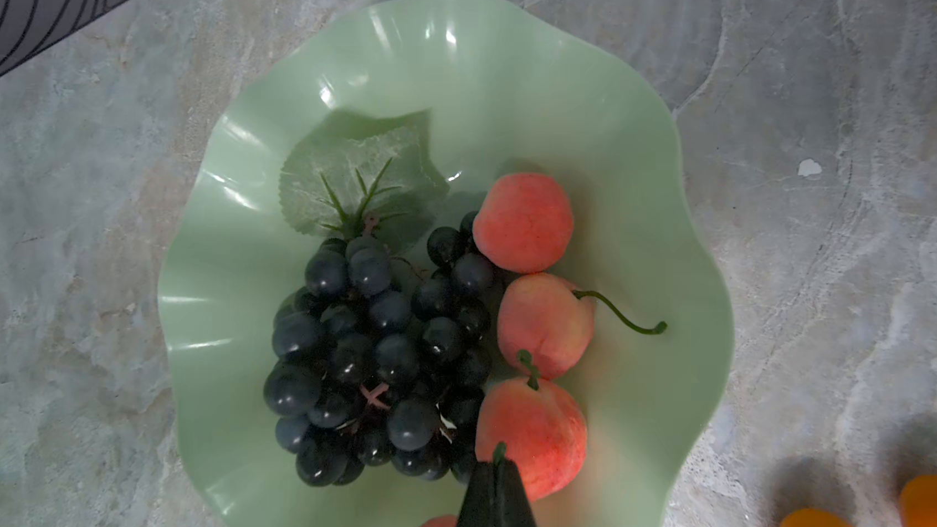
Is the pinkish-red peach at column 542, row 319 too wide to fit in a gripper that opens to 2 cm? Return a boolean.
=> true
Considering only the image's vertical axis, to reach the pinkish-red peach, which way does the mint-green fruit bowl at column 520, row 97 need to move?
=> down
